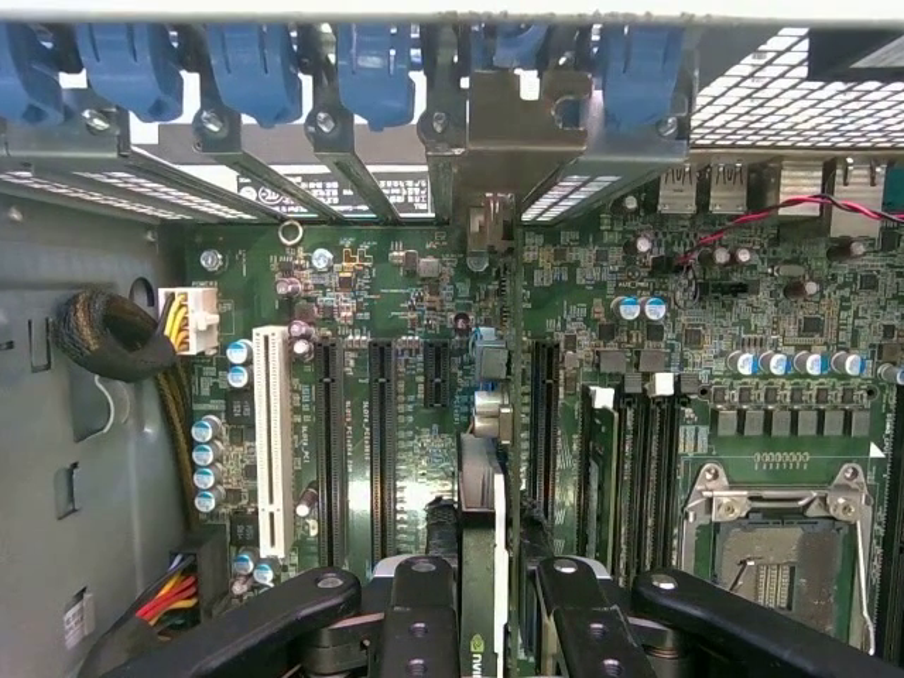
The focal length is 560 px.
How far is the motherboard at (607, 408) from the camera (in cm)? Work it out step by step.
Physical size ≈ 27.5 cm
Opposite edges: (192, 366), (892, 437)
Apparent size = sqrt((892 - 192)^2 + (437 - 366)^2) = 704 px
Distance = focal length * physical size / apparent size = 560 * 27.5 / 704 = 21.9 cm
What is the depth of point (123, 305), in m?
0.169
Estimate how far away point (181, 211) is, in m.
0.172
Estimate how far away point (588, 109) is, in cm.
9.8
